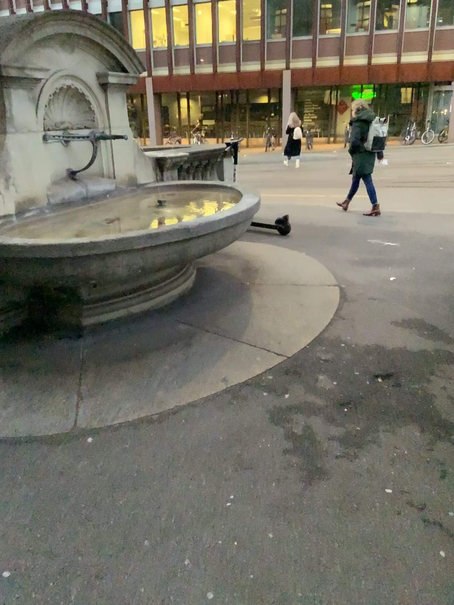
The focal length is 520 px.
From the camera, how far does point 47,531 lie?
195 centimetres

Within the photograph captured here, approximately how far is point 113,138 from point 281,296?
85.1 inches

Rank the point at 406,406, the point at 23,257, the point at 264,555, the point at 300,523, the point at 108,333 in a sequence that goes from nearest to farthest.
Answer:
1. the point at 264,555
2. the point at 300,523
3. the point at 406,406
4. the point at 23,257
5. the point at 108,333

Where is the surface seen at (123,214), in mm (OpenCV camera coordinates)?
(-872, -742, 4345)

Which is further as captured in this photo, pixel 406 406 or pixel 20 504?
pixel 406 406

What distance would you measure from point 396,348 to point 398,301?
0.91 metres

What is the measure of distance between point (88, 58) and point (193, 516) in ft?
12.3

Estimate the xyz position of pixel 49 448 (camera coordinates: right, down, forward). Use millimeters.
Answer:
(-827, 680, 2432)

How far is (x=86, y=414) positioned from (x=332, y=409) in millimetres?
1283

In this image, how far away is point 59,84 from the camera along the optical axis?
4.00 meters

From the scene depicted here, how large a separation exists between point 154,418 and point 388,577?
4.37 feet

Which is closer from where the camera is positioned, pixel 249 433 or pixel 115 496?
pixel 115 496

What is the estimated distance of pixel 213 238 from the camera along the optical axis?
384 centimetres

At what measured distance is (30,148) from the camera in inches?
150

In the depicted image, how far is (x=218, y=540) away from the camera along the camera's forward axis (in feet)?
6.19

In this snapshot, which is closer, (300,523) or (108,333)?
(300,523)

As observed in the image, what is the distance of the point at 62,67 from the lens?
397 centimetres

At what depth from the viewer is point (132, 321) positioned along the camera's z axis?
3.89 meters

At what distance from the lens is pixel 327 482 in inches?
85.6

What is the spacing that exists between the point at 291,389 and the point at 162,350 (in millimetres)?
943

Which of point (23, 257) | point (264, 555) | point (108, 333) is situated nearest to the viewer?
point (264, 555)

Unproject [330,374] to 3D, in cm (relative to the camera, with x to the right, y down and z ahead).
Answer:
(61, 43, 308)

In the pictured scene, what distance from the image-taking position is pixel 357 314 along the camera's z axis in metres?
3.99
